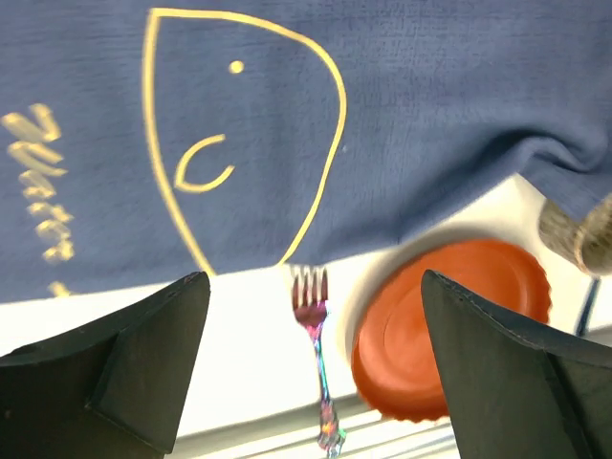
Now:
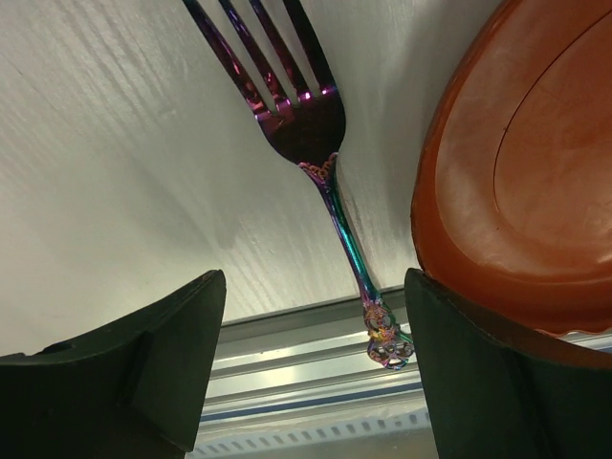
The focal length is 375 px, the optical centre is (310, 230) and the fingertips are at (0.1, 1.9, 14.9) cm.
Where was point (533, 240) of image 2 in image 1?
[402, 370]
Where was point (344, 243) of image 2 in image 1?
[319, 368]
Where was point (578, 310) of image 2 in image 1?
[424, 409]
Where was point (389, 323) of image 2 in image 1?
[333, 420]
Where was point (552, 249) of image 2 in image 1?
[411, 374]
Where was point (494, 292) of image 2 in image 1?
[386, 398]
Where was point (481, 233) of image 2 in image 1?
[378, 366]
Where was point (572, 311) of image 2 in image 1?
[422, 409]
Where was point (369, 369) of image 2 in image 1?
[316, 457]
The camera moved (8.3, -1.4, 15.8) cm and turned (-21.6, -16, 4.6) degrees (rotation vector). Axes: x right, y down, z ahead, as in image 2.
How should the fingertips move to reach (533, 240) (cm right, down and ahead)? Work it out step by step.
In image 1: (402, 370)
Lens distortion: small, but the point shifts too little to triangulate reliably
Estimated depth ≈ 15.4 cm
Right of the camera = (x − centre x) × depth / focal length = (533 − 310) × 15.4 / 375 = 9.2 cm
Down from the camera = (y − centre y) × depth / focal length = (240 − 230) × 15.4 / 375 = 0.4 cm
From the fingertips = (right, down, depth) − fingertips = (9.2, 0.4, 15.4) − (0.1, 1.9, 14.9) = (9.1, -1.5, 0.5) cm
Between the fingers? no
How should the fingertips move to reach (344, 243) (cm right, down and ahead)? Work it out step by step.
In image 1: (319, 368)
Lens distortion: small
Without the rotation = (319, 368) rotated by (21.6, 16, -4.6) degrees = (430, 218)
Parallax in x = 430 − 344 = 86 px
Pixels from centre = 430 − 310 = 120 px
Depth = (focal length × move right − pixels from centre × move ahead) / parallax = (375 × 8.3 − 120 × 15.8) / 86 = (3112.5 − 1896) / 86 = 1216.5 / 86 = 14.1 cm
Right of the camera = (x − centre x) × depth / focal length = (344 − 310) × 14.1 / 375 = 1.3 cm
Down from the camera = (y − centre y) × depth / focal length = (243 − 230) × 14.1 / 375 = 0.5 cm
From the fingertips = (right, down, depth) − fingertips = (1.3, 0.5, 14.1) − (0.1, 1.9, 14.9) = (1.2, -1.4, -0.8) cm
Between the fingers? maybe
